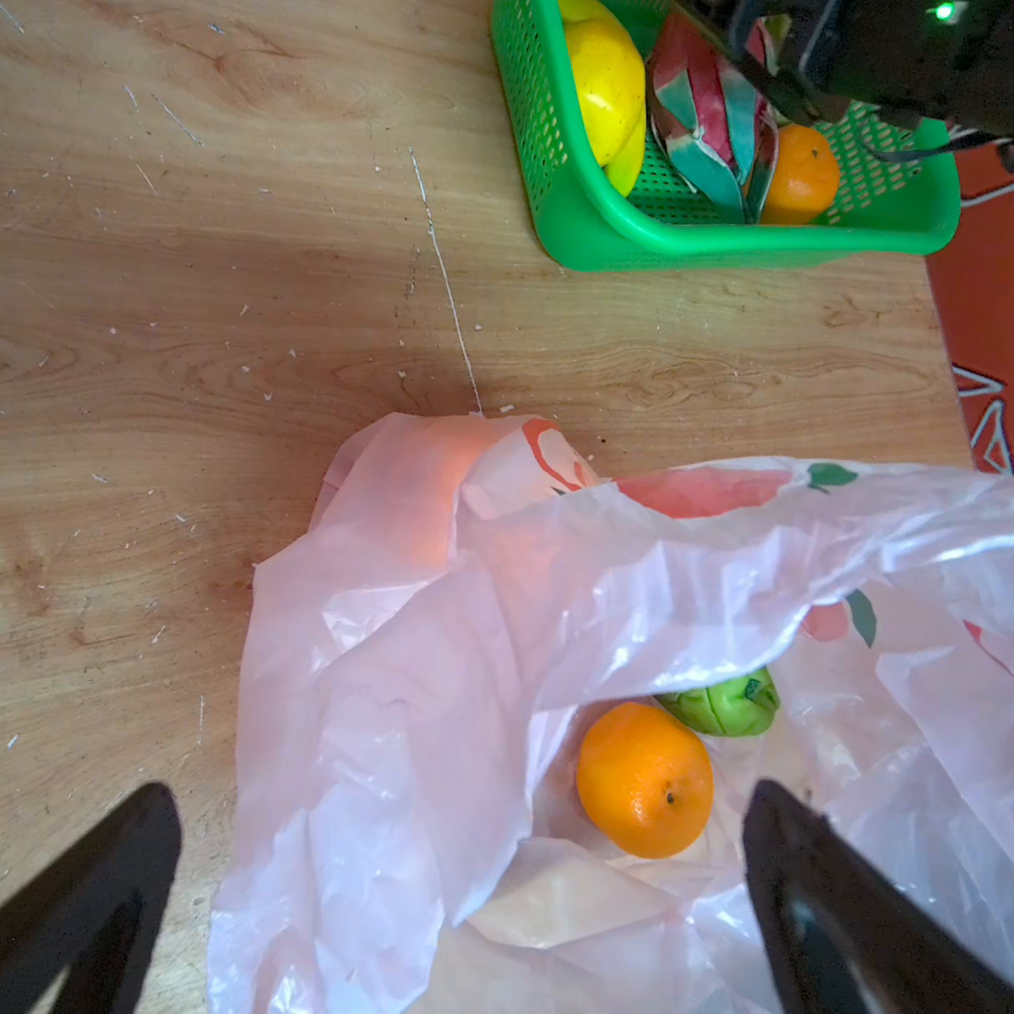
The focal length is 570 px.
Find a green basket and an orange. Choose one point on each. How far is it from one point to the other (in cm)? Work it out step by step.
Green basket: at (896, 209), depth ≈ 46.4 cm
Orange: at (642, 758), depth ≈ 27.1 cm
Difference across the image ≈ 43.4 cm
Depth difference = 46.4 - 27.1 = 19.3 cm
Total distance = sqrt(difference across the image^2 + depth difference^2) = sqrt(43.4^2 + 19.3^2) = 47.5 cm
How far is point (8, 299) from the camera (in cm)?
26.9
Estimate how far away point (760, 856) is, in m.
0.090
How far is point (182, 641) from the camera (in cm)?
27.5
